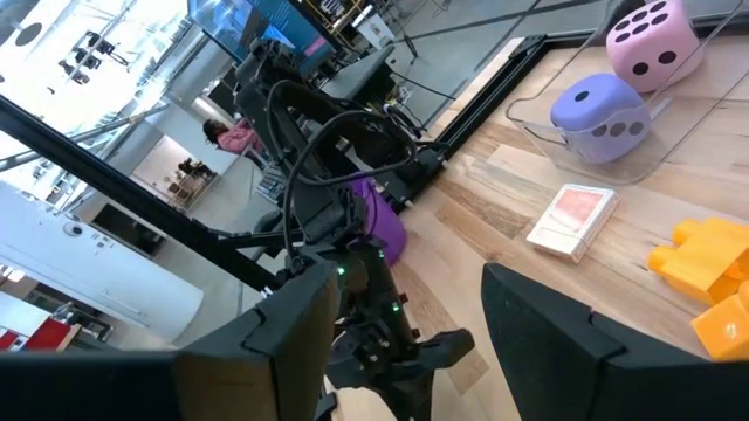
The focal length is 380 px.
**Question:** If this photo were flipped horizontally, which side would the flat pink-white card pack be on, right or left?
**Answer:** Left.

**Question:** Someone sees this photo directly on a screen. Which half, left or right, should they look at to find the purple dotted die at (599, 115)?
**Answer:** Right.

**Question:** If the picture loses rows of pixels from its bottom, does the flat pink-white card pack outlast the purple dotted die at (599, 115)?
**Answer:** No.

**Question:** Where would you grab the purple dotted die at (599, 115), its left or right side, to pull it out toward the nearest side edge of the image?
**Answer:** Right.

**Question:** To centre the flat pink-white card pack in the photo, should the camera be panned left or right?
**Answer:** Right.

